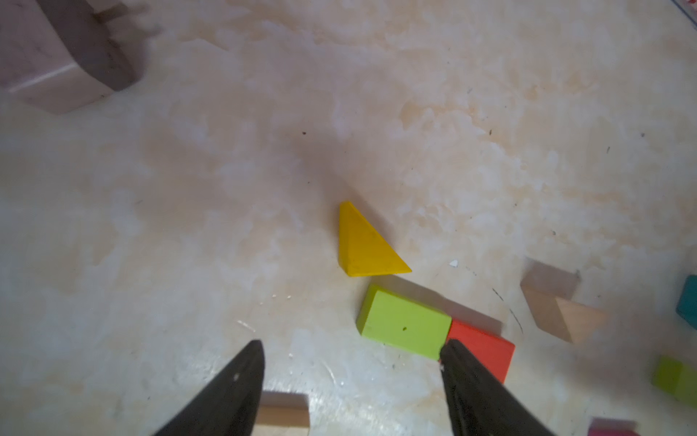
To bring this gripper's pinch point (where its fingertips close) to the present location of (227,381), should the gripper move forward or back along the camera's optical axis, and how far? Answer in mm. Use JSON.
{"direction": "back", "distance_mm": 23}

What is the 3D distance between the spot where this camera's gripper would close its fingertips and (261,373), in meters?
0.04

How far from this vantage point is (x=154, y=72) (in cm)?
14.2

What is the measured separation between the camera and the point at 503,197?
198 millimetres

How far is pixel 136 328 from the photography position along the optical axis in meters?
0.14

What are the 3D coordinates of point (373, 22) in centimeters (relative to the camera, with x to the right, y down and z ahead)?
(1.5, -12.7, 17.3)

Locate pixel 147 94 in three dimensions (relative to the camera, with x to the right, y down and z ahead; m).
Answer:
(-0.119, -0.065, 0.141)

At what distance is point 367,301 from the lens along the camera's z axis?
16.5 cm

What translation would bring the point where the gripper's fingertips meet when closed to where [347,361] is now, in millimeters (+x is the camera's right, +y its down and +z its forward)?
(-3, 44, 74)

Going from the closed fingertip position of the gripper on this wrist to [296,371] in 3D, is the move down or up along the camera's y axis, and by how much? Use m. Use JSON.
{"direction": "down", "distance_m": 0.046}

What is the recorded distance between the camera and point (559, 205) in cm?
21.1

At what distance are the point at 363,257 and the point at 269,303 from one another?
6.9 cm

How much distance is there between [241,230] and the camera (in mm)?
153

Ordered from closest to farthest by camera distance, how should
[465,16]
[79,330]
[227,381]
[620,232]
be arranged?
1. [227,381]
2. [79,330]
3. [465,16]
4. [620,232]

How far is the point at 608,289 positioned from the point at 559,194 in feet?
0.32

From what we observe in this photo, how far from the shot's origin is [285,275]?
159 mm

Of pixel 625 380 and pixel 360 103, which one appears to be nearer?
pixel 360 103

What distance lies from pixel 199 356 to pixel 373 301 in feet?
0.36

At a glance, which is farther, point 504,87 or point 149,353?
point 504,87

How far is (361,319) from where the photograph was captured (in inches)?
6.45

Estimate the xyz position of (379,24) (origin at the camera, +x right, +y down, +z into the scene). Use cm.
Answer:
(1.9, -12.6, 17.4)

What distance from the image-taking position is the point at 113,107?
0.14 meters

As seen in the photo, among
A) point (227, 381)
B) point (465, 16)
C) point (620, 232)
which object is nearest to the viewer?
point (227, 381)

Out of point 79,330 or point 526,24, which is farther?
point 526,24

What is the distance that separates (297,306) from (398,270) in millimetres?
70

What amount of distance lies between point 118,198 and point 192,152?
4.6cm

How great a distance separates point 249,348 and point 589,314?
0.23m
